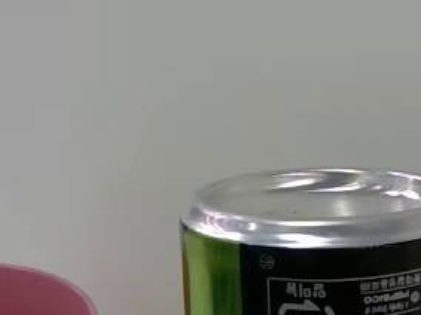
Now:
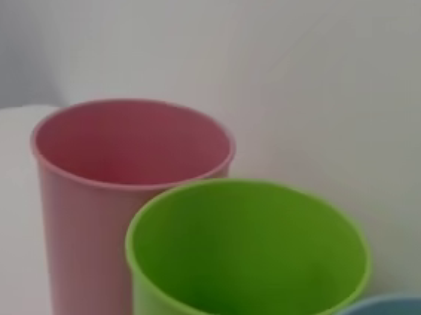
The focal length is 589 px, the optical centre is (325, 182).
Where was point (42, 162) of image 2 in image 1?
out of view
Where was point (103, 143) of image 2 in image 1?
out of view
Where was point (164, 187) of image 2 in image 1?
out of view
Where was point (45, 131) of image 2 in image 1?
out of view
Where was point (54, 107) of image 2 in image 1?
out of view
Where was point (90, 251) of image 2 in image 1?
out of view
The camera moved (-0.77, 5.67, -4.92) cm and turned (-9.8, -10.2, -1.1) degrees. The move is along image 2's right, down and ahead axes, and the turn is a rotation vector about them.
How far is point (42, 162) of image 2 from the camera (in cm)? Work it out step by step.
Match in image 1: out of view, so can't triangulate
Depth by eye ≈ 43.9 cm
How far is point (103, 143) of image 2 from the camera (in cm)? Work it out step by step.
Match in image 1: out of view, so can't triangulate
Depth by eye ≈ 55.4 cm
